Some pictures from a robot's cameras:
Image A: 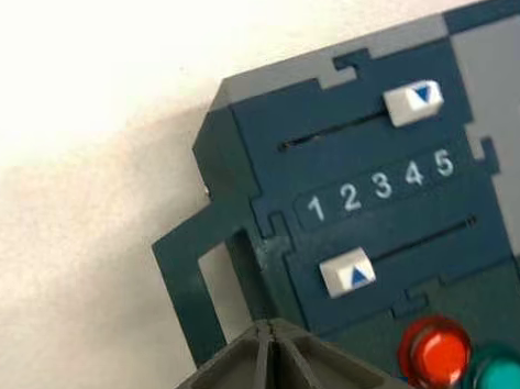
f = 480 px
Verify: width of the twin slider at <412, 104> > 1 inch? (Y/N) N
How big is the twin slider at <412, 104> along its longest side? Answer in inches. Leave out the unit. 0.8
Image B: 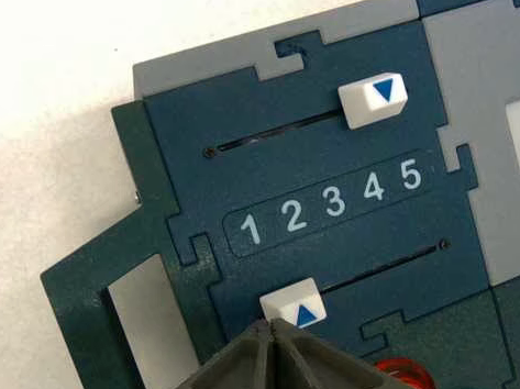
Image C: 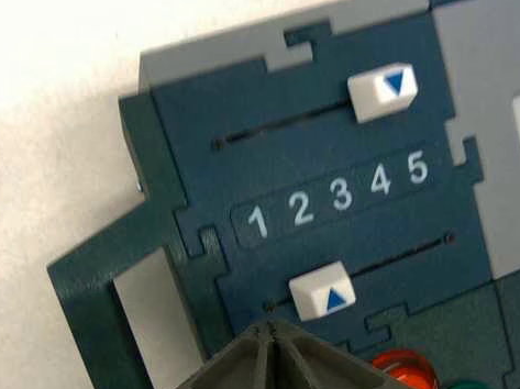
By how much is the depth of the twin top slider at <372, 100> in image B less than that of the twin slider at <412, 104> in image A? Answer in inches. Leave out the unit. 1.5
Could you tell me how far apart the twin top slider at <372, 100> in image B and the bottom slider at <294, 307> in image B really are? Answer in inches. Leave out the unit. 2.7
